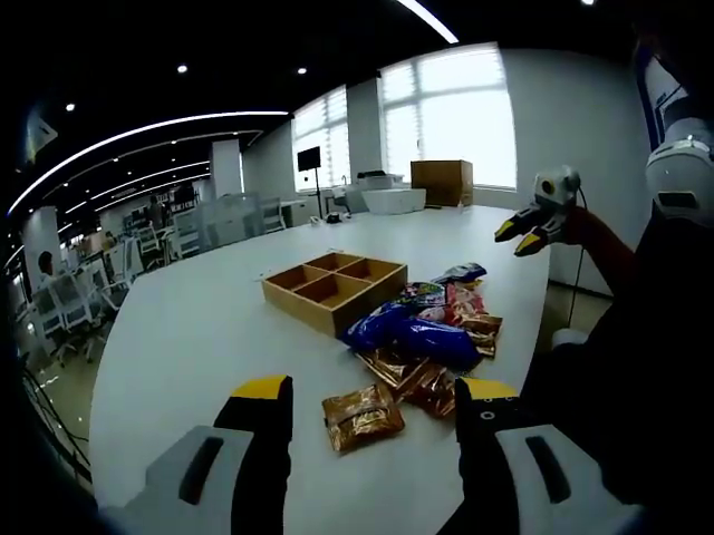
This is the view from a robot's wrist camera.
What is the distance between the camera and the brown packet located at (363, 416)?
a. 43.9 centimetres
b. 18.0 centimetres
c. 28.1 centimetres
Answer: b.
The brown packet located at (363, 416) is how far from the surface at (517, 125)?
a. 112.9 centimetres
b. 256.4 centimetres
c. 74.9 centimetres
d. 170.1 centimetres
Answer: b.
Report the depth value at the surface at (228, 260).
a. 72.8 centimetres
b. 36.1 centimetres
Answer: a.
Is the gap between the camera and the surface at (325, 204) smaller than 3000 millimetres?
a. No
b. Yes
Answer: a.
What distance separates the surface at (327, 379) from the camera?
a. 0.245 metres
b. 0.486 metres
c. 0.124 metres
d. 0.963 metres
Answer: a.
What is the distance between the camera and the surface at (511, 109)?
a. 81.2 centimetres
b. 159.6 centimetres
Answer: b.
